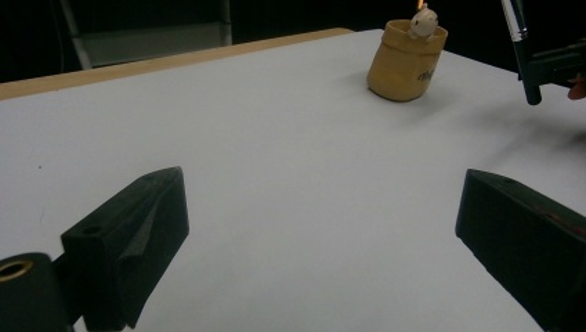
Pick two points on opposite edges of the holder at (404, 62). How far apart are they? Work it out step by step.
Real span: about 7.0 cm
Opposite edges: (379, 47), (434, 67)
Apparent span = sqrt((434 - 379)^2 + (67 - 47)^2) = 59 px
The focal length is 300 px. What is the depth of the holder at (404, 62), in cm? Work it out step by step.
Depth = focal length * real span / apparent span = 300 * 7.0 / 59 = 35.6 cm
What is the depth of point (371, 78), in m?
0.376
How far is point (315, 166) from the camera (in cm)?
25.7
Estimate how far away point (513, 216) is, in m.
0.075
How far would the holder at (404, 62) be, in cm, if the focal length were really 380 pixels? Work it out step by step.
Depth = focal length * real span / apparent span = 380 * 7.0 / 59 = 45.1 cm
